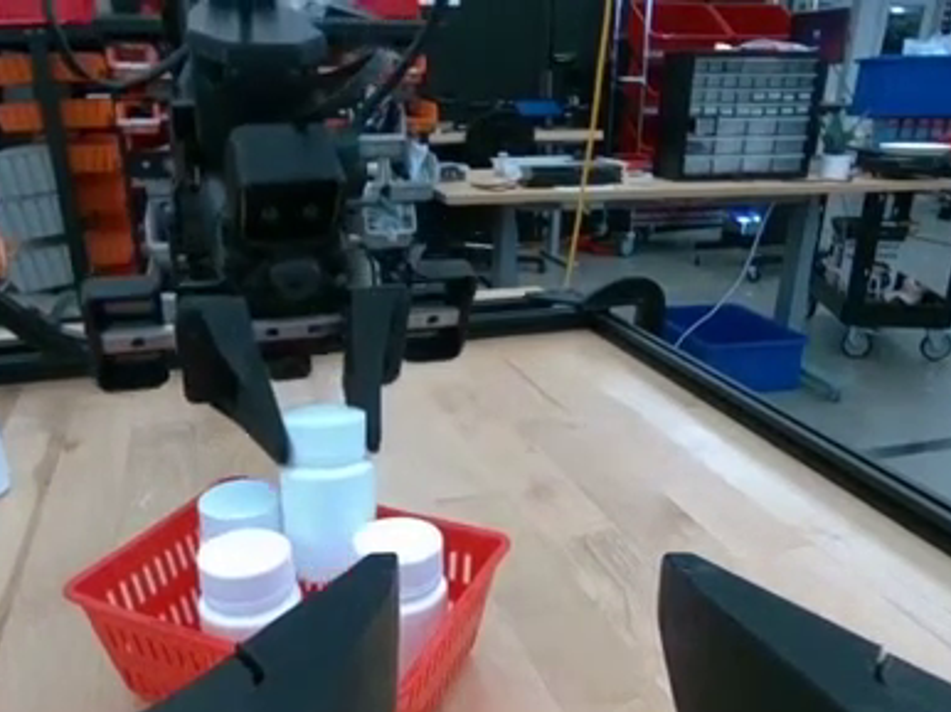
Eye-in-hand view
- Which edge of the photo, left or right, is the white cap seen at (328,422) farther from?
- right
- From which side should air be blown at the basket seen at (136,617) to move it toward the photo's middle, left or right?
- left
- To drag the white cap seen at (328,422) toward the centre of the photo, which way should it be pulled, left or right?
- right
